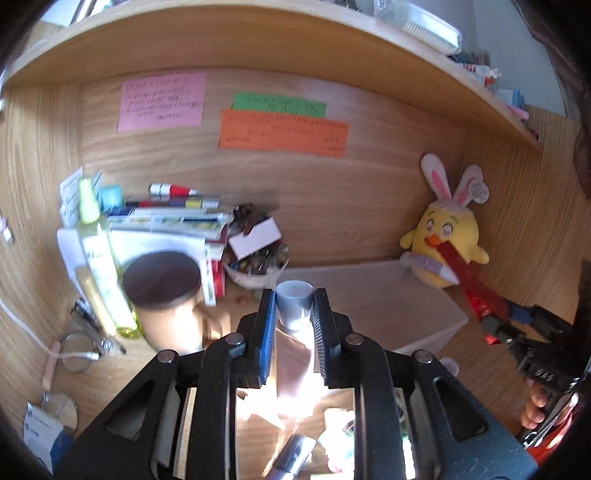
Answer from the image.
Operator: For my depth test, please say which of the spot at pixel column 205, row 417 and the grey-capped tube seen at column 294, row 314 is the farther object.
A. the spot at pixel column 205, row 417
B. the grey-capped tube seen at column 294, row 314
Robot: B
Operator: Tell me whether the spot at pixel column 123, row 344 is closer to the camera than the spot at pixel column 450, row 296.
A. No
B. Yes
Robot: B
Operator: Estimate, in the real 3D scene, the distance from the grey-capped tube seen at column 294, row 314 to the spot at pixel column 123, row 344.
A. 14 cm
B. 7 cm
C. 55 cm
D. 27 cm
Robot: D
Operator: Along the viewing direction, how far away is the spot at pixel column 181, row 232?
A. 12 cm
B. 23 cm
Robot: B
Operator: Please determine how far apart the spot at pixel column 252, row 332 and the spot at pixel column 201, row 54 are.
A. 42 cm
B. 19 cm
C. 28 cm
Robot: C
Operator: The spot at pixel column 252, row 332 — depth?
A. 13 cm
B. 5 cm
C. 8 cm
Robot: C
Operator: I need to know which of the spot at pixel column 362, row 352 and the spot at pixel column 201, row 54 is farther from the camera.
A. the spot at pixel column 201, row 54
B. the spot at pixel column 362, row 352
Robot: A
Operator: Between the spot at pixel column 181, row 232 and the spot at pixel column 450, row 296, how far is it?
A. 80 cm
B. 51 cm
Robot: B
